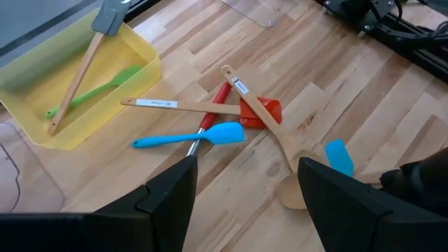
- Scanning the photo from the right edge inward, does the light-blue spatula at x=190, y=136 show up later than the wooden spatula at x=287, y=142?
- yes
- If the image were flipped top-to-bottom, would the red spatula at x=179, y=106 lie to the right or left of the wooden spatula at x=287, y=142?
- left
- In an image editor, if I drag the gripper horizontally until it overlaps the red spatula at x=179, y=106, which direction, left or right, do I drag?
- left
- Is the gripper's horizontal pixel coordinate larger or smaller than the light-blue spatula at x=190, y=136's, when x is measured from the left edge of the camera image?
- larger
